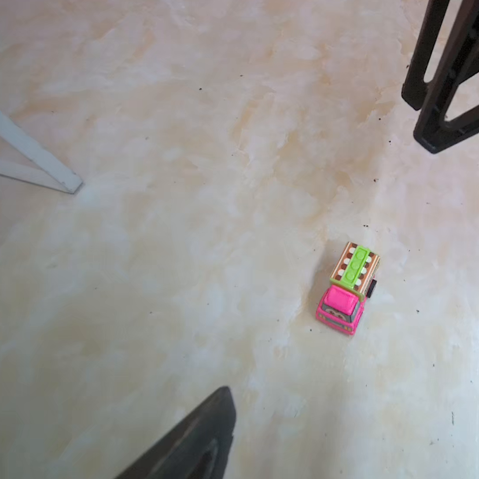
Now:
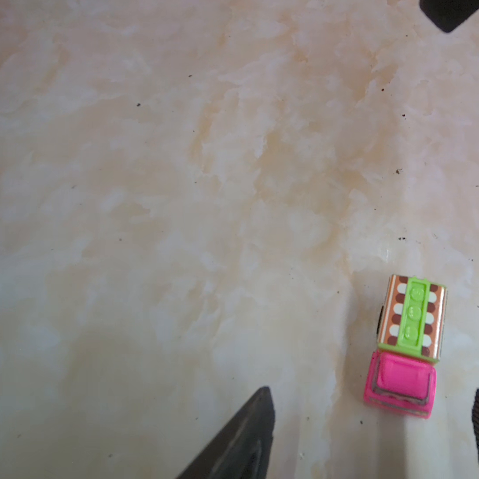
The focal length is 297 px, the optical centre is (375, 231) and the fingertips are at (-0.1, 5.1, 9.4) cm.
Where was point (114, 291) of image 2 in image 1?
[166, 215]
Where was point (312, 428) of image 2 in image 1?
[279, 326]
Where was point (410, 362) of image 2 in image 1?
[346, 292]
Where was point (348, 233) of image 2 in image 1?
[330, 213]
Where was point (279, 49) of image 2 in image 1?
[311, 70]
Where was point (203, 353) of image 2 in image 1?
[218, 267]
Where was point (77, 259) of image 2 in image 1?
[143, 188]
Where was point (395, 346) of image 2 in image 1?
[338, 281]
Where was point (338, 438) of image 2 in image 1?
[294, 335]
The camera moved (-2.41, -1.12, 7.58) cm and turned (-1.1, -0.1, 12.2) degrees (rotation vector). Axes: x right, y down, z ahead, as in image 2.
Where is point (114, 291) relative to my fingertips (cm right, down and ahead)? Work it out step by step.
In image 1: (166, 215)
Lens distortion: small
Corrected for the turn = (166, 215) rotated by (1.1, 0.1, -12.2) degrees = (168, 254)
Parallax in x = 168 - 114 = 54 px
Pixels from centre = 168 - 375 = -207 px
Depth = (focal length · move right - pixels from centre · move ahead) / parallax = (297 · (-2.41) - (-207) · 7.58) / 54 = (-715.77 - (-1569.06)) / 54 = 853.29 / 54 = 15.8 cm
Right of the camera ≈ -13.9 cm
Down from the camera ≈ 3.0 cm
Offset = (right, down, depth) - fingertips = (-13.9, 3.0, 15.8) - (-0.1, 5.1, 9.4) = (-13.8, -2.1, 6.4) cm
Would the fingertips close on that exact spot? no
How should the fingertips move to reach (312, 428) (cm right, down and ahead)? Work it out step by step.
In image 1: (279, 326)
Lens distortion: small
Corrected for the turn = (279, 326) rotated by (1.1, 0.1, -12.2) degrees = (302, 338)
Parallax in y = 338 - 428 = -90 px
Pixels from centre = 338 - 231 = 107 px
Depth = (focal length · move down - pixels from centre · move ahead) / parallax = (297 · (-1.12) - 107 · 7.58) / (-90) = (-332.64 - 811.06) / (-90) = -1143.7 / (-90) = 12.7 cm
Right of the camera ≈ -2.7 cm
Down from the camera ≈ 7.9 cm
Offset = (right, down, depth) - fingertips = (-2.7, 7.9, 12.7) - (-0.1, 5.1, 9.4) = (-2.6, 2.8, 3.3) cm
Would the fingertips close on that exact spot? no
